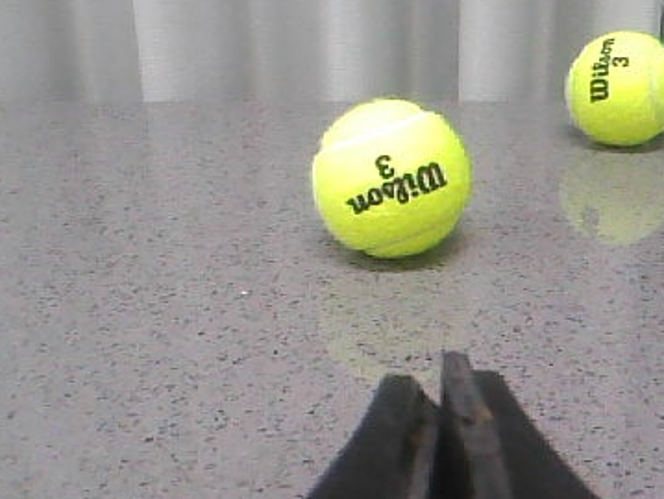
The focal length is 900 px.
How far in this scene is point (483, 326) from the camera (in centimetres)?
33.2

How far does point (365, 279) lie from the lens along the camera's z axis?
37.5 cm

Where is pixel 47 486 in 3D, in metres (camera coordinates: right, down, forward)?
(-0.078, 0.065, 0.264)

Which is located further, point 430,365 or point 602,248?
point 602,248

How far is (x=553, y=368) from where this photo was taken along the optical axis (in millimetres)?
301

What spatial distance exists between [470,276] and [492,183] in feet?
0.39

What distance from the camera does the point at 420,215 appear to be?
1.196 feet

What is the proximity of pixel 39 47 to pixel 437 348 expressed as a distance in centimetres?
46.6

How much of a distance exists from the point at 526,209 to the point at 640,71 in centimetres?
12.3

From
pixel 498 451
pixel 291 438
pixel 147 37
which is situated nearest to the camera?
pixel 498 451

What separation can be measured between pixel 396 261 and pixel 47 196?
205 mm

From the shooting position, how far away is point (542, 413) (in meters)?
0.28

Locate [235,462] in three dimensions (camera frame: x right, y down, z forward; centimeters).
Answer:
(-2.7, 6.1, 26.7)

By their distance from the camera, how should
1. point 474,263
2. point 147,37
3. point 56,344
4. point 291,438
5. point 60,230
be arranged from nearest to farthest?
point 291,438 < point 56,344 < point 474,263 < point 60,230 < point 147,37

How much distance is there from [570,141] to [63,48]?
37.1 cm

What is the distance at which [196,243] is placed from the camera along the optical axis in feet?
1.39

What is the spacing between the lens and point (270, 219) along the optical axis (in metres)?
0.45

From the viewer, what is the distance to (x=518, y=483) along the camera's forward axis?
0.09 m

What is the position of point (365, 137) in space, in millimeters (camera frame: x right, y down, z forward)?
(13, -45, 366)

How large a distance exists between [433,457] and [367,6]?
56.5 cm

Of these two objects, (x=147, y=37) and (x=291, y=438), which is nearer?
(x=291, y=438)

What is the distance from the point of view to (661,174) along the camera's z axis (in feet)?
1.56

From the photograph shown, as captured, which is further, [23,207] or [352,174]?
[23,207]
